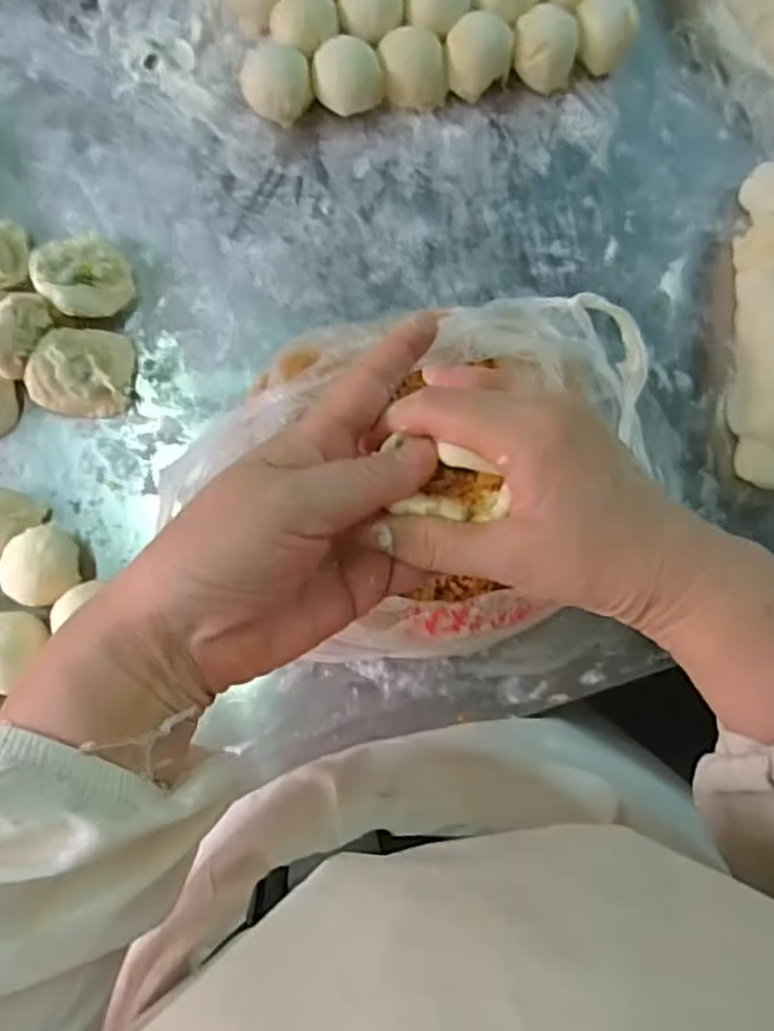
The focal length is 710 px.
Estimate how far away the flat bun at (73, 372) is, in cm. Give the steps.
Edge pixels: (24, 372), (136, 372)
Real span ≈ 7.0 cm
Span in the image = 136 - 24 = 112 px
Depth = focal length * real span / span in the image = 710 * 7.0 / 112 = 44.4 cm
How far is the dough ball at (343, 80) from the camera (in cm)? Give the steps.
Edge pixels: (346, 34), (346, 117)
Real span ≈ 5.4 cm
Span in the image = 117 - 34 = 83 px
Depth = focal length * real span / span in the image = 710 * 5.4 / 83 = 46.2 cm
